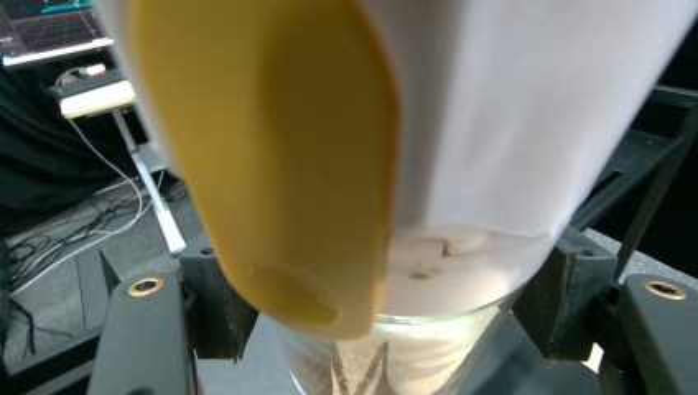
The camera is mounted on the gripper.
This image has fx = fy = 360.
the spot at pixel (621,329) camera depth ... 2.7 inches
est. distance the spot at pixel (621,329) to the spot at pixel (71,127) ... 84.0 inches
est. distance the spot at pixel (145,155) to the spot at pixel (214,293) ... 82.3 inches
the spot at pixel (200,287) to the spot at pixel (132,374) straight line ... 1.0 inches
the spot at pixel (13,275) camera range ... 62.9 inches
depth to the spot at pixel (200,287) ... 3.0 inches
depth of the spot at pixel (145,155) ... 73.7 inches
